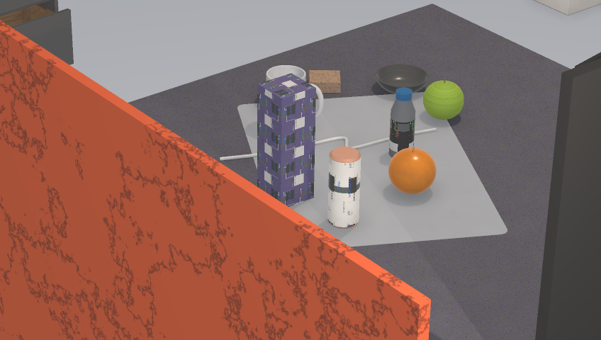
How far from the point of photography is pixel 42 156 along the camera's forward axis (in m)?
2.889

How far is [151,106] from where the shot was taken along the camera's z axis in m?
3.249

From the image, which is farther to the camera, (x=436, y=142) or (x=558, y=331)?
(x=436, y=142)

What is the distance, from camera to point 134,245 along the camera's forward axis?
2.722 m

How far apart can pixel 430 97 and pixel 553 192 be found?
93.8 centimetres

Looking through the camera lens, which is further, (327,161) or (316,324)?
(327,161)

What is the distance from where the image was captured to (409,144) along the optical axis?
306.5 centimetres

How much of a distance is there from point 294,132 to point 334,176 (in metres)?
0.109

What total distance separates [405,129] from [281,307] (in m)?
0.715

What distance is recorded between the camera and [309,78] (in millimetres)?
3315

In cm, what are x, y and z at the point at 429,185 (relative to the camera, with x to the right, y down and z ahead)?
(22.4, 2.8, 294.4)

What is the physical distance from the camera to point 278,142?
2856mm

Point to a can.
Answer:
(344,187)

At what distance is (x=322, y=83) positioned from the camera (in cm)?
330.1

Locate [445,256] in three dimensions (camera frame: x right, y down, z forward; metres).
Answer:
(0.239, 0.143, 2.788)

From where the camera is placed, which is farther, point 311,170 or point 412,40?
point 412,40

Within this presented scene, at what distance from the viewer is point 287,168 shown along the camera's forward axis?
2882mm

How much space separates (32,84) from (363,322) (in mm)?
857

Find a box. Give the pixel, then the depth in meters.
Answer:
(286, 139), 2.853 meters
